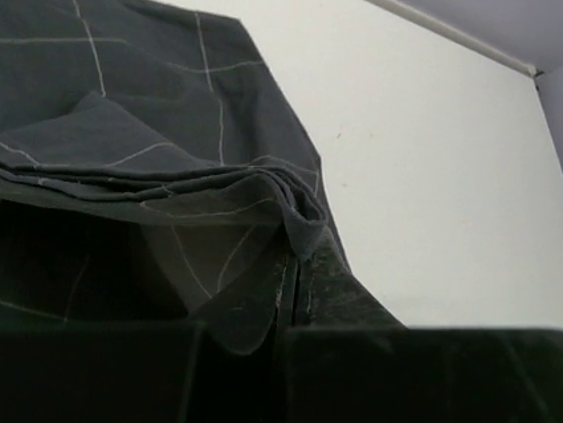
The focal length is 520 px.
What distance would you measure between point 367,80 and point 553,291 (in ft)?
1.135

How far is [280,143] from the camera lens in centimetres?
41.6

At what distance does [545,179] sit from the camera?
69.7cm

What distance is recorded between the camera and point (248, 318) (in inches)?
3.35

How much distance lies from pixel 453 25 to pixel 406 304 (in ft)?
1.458

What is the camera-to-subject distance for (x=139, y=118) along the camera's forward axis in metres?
0.343

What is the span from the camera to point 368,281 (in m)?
0.437

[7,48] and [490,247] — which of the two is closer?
[7,48]

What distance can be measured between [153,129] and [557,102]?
2.412 feet

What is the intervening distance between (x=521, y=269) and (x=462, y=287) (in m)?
0.122

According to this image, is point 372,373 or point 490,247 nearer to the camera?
point 372,373

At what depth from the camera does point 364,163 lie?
485 millimetres

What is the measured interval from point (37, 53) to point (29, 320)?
6.17 inches

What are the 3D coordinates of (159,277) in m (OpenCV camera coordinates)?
(-0.066, 0.036, 0.292)

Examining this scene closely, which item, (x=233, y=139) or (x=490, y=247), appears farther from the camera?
(x=490, y=247)

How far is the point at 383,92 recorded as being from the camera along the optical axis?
0.543 m

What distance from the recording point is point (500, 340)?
0.111 feet

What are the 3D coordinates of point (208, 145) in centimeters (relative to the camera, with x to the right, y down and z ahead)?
(-5.2, -4.8, 37.7)

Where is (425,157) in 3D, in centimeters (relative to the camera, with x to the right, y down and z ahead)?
(15.6, -5.9, 54.8)

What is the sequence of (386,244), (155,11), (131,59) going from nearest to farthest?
(131,59), (155,11), (386,244)

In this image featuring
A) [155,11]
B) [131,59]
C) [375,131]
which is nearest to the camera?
[131,59]

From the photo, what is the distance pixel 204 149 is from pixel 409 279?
22.2cm

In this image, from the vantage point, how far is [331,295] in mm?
94
